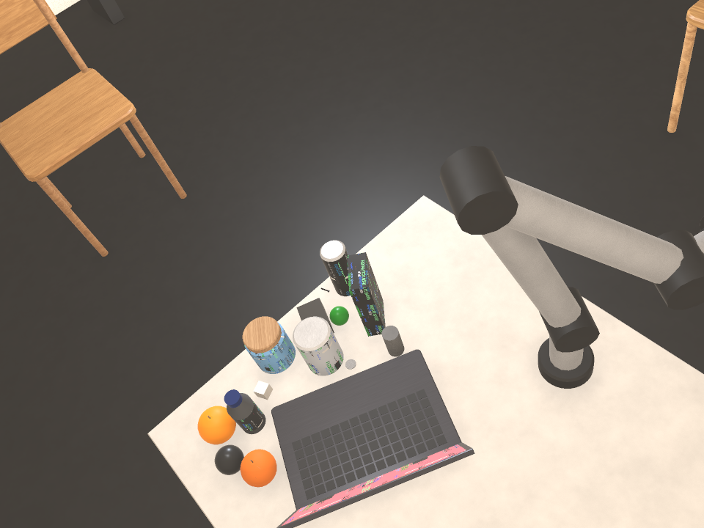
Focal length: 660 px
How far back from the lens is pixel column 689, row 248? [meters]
0.85
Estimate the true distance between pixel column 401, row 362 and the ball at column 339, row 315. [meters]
0.16
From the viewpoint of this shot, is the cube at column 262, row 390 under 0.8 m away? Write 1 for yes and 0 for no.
0
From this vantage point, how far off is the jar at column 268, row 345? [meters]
1.25
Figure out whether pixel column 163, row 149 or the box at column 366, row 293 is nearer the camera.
box at column 366, row 293
